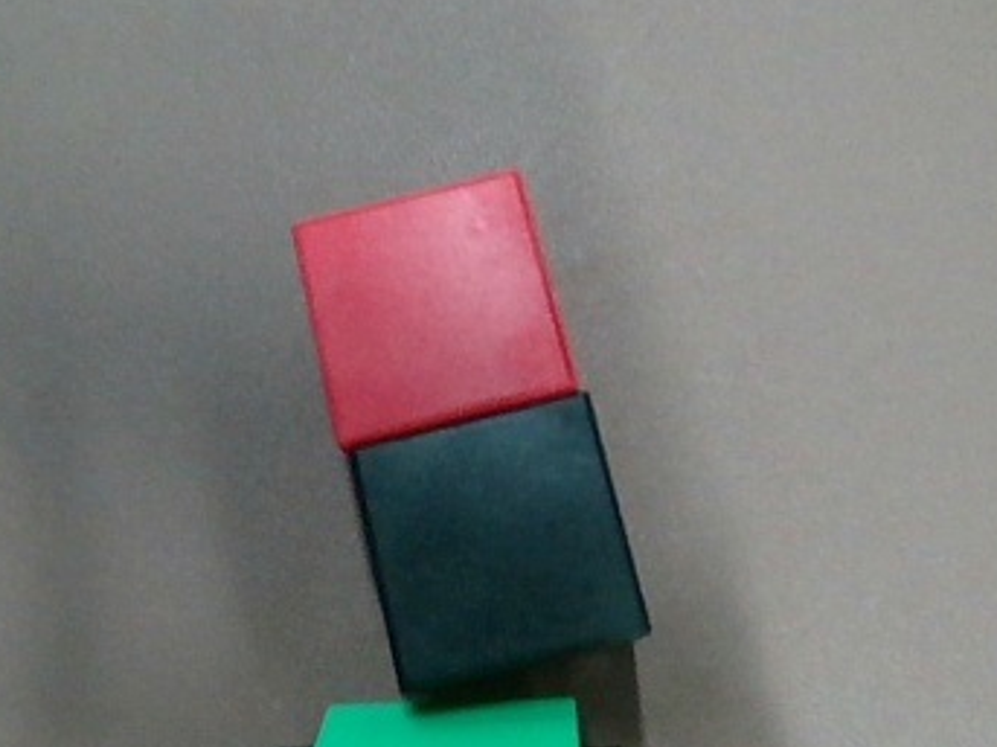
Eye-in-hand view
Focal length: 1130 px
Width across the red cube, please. around 1.3 in
